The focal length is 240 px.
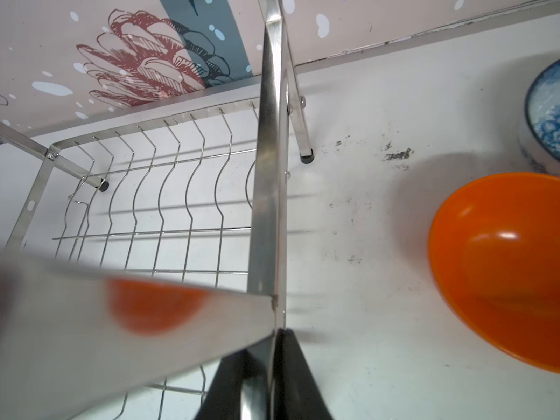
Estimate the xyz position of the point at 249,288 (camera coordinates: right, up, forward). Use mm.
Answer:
(-12, -27, 88)

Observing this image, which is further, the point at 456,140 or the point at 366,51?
the point at 366,51

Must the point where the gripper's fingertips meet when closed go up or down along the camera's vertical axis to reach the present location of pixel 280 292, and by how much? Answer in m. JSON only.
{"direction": "up", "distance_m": 0.020}

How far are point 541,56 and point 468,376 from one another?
303 mm

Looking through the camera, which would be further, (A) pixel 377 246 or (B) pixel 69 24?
(B) pixel 69 24

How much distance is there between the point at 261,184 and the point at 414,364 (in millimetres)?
191

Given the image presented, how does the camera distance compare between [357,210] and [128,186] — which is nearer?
[357,210]

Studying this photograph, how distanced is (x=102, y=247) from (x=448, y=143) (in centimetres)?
41.8

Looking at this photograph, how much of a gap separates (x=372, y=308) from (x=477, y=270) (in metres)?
0.083

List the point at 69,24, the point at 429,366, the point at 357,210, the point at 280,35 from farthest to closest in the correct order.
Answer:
the point at 69,24 → the point at 357,210 → the point at 429,366 → the point at 280,35

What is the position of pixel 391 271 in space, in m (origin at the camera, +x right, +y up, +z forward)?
(0.099, -0.052, 0.221)

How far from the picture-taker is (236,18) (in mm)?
311

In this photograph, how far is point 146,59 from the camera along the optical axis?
35.5 cm

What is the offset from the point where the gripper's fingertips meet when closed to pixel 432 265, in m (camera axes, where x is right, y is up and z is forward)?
(0.109, 0.014, 0.072)

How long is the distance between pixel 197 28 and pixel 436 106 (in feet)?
1.052

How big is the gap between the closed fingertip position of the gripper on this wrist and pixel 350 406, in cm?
15.3

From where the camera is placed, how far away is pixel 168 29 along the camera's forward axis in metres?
0.321

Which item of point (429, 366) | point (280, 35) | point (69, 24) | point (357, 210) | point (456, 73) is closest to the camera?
point (280, 35)

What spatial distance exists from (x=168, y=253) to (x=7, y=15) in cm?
39.2

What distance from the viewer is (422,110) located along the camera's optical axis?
10.59 inches

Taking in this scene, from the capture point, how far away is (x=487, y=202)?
0.596 ft

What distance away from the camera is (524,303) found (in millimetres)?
184

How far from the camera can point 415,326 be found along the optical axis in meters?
0.203

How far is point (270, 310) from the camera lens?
81 millimetres

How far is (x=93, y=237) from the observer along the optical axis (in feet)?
0.991

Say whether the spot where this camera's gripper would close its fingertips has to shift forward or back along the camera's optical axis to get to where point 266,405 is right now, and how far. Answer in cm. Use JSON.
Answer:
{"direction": "back", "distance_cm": 2.1}

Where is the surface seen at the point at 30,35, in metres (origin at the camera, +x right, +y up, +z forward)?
(-0.373, 0.243, 0.321)
